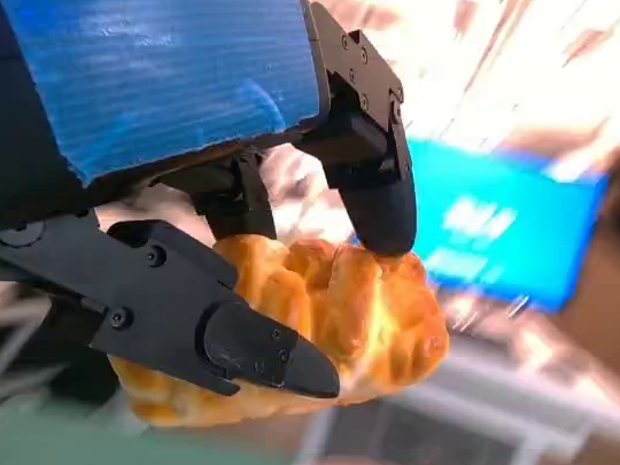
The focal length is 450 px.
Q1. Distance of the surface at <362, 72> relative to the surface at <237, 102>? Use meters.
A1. Approximately 0.053 meters.

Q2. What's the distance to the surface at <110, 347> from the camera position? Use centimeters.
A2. Roughly 7.7 centimeters from the viewpoint.

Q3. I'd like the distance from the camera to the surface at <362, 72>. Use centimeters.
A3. Estimated at 11.0 centimeters.

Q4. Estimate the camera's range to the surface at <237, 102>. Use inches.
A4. I'd estimate 2.6 inches.

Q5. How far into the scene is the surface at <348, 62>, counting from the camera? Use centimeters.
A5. 10.5 centimeters, roughly.

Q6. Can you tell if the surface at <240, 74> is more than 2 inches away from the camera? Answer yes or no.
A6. yes

